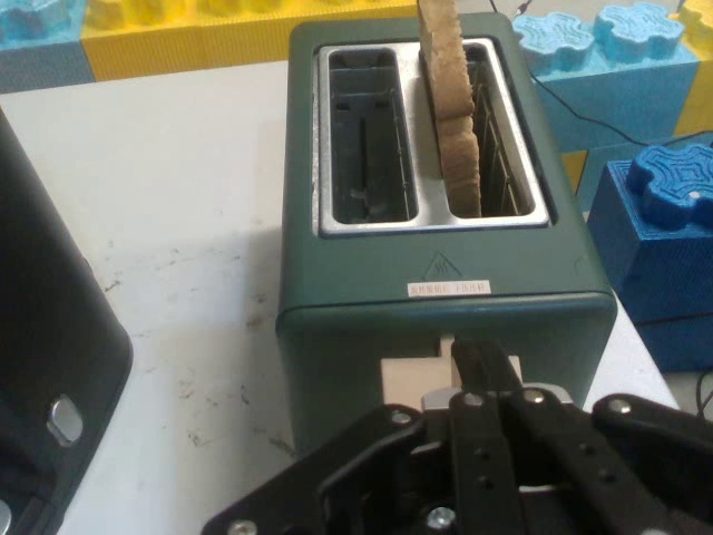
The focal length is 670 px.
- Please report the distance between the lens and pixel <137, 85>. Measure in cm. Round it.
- Its depth is about 63 centimetres.
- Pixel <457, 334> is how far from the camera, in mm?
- That's 247 millimetres.
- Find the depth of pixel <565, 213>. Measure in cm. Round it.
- Pixel <565, 213> sits about 27 centimetres away.
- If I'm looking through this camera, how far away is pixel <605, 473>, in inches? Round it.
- The depth is 4 inches.
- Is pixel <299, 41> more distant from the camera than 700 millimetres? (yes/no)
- no
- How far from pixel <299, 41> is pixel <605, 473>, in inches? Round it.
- About 12 inches apart.
